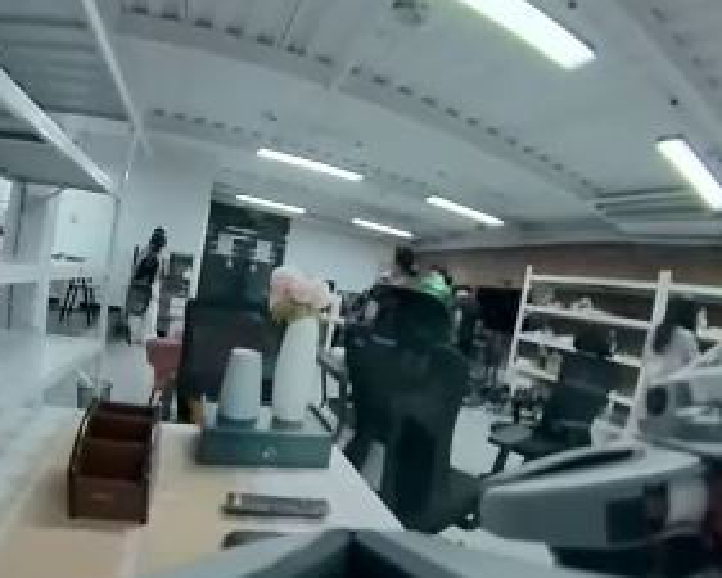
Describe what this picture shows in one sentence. A tilted view of a bright workshop-like office shows a desk with a brown organizer and pink flowers in a white vase, with black chairs, white shelves and a few people behind it.
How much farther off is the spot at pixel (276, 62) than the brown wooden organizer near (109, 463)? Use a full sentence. The extra depth of the spot at pixel (276, 62) over the brown wooden organizer near (109, 463) is 7.6 feet.
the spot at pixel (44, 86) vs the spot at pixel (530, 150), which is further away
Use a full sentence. Of the spot at pixel (44, 86) and the spot at pixel (530, 150), the one sitting further away is the spot at pixel (530, 150).
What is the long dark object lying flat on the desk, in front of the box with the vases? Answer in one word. Remote
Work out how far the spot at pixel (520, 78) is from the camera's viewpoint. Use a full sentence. The estimated depth of the spot at pixel (520, 78) from the camera is 8.7 feet.
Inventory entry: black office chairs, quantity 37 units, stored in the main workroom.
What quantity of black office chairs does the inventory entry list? The entry lists 37 units.
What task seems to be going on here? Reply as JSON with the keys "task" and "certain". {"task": "unclear; the gripper is near a desk but is not holding anything visible", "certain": false}
